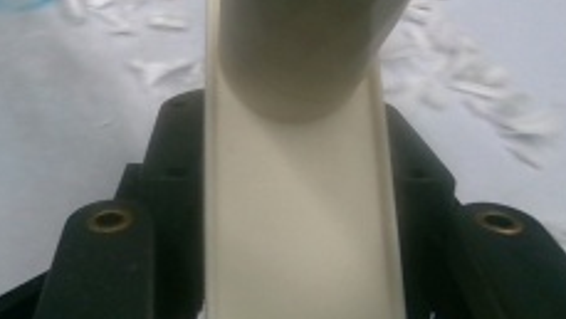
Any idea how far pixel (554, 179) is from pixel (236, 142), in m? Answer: 0.24 m.
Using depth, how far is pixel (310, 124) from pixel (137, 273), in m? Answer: 0.04 m.
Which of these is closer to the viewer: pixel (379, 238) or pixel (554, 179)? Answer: Pixel (379, 238).
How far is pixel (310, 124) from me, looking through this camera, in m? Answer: 0.09 m.
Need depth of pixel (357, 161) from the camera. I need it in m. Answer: 0.09 m.
